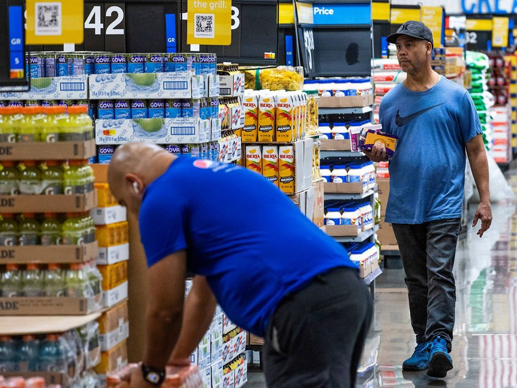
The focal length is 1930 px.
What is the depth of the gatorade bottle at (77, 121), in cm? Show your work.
Endpoints: (77, 105), (77, 141)
True span ~ 12.5 cm
Apparent span = 141 - 105 = 36 px
Distance from the camera = focal length * true span / apparent span = 1930 * 12.5 / 36 = 670.1 cm
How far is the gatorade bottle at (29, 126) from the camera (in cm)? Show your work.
Endpoints: (33, 106), (28, 142)
True span ~ 12.6 cm
Apparent span = sqrt((33 - 28)**2 + (142 - 106)**2) = 36 px
Distance from the camera = focal length * true span / apparent span = 1930 * 12.6 / 36 = 675.5 cm
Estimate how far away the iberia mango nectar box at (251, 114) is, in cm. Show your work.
Endpoints: (250, 93), (249, 142)
True span ~ 30.3 cm
Apparent span = sqrt((250 - 249)**2 + (142 - 93)**2) = 49 px
Distance from the camera = focal length * true span / apparent span = 1930 * 30.3 / 49 = 1193.4 cm
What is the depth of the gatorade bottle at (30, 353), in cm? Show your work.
Endpoints: (30, 335), (28, 372)
True span ~ 11.9 cm
Apparent span = sqrt((30 - 28)**2 + (372 - 335)**2) = 37 px
Distance from the camera = focal length * true span / apparent span = 1930 * 11.9 / 37 = 620.7 cm
